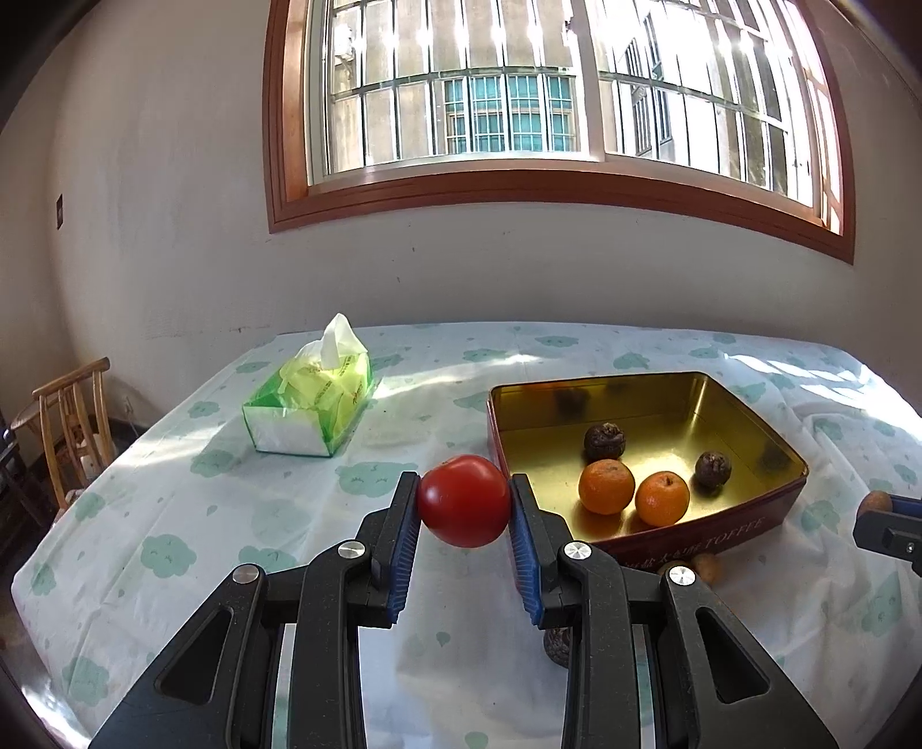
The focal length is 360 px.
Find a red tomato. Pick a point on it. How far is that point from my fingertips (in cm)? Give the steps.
Where the fingertips would meet: pixel (462, 483), depth ≈ 13.1 cm
Red tomato: pixel (462, 498), depth ≈ 10.2 cm
Forward = object depth - fingertip depth = 10.2 - 13.1 = -2.9 cm
Right of the fingertips ≈ 0.0 cm
Down from the fingertips ≈ -0.3 cm
Straight-line distance = sqrt(forward^2 + right^2 + down^2) = sqrt((-2.9)^2 + 0.0^2 + (-0.3)^2) = 2.9 cm
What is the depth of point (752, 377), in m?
0.371
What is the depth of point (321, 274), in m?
0.754
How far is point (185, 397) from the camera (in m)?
1.049
